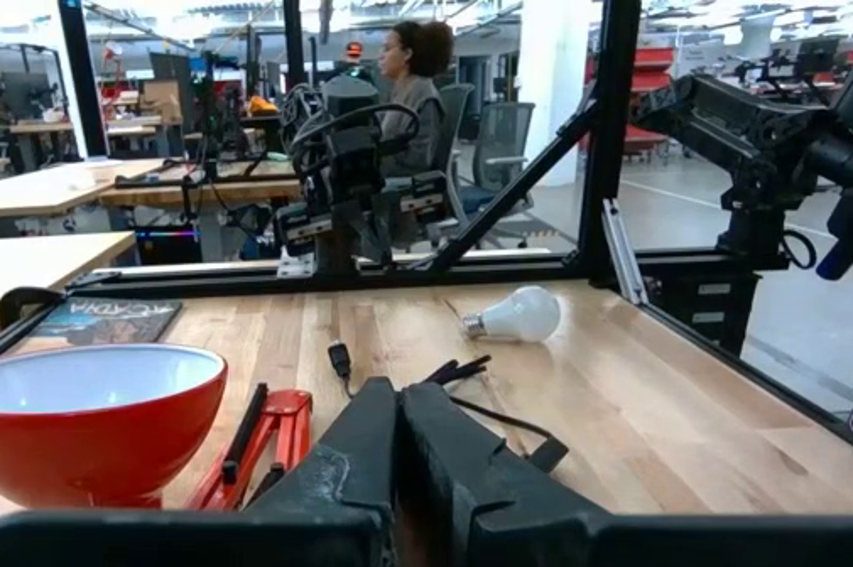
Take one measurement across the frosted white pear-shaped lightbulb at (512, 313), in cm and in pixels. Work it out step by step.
True size: about 9.5 cm
Edge pixels: (468, 313), (559, 313)
Size in the image = 559 - 468 = 91 px
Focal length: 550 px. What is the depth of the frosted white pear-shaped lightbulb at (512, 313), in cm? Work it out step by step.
Depth = focal length * true size / size in the image = 550 * 9.5 / 91 = 57.4 cm
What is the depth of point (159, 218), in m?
2.432
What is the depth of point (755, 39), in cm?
413.2
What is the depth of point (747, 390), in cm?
46.4
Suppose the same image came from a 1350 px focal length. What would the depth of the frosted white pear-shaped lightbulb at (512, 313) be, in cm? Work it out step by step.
Depth = focal length * true size / size in the image = 1350 * 9.5 / 91 = 140.9 cm
